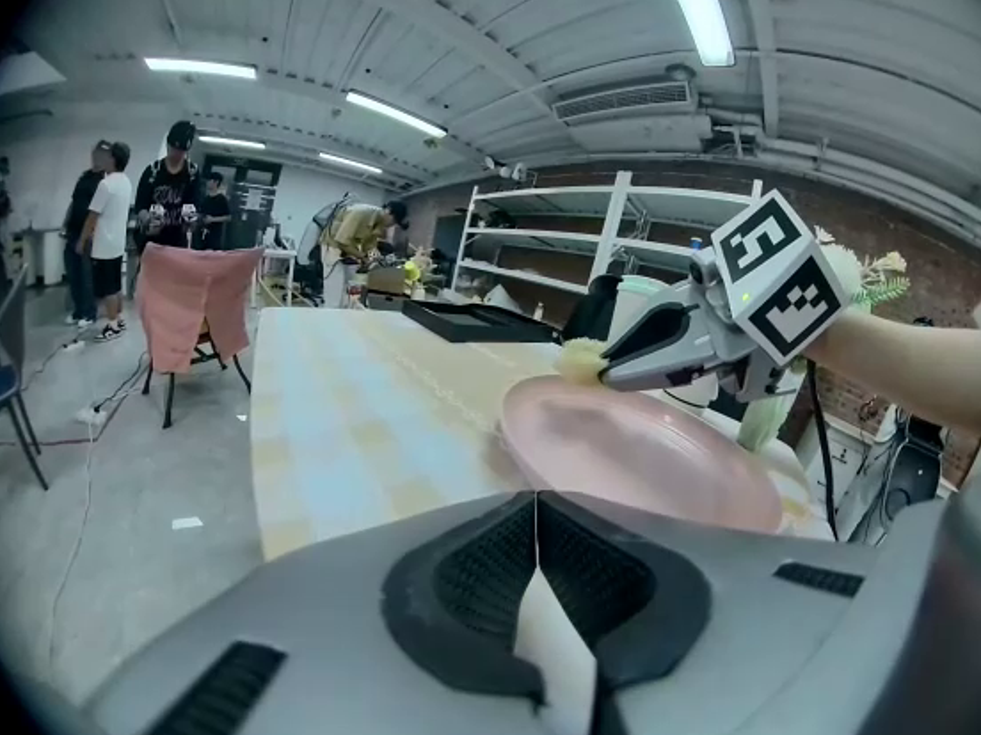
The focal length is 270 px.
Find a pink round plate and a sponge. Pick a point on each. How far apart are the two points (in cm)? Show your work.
Pink round plate: at (622, 448), depth: about 24.8 cm
Sponge: at (578, 363), depth: about 24.3 cm
Difference across the image: about 9.6 cm
Depth difference = 24.8 - 24.3 = 0.5 cm
Distance = sqrt(difference across the image^2 + depth difference^2) = sqrt(9.6^2 + 0.5^2) = 9.6 cm
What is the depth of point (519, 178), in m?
2.625
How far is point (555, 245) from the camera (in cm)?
274.8
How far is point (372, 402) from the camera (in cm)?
21.9
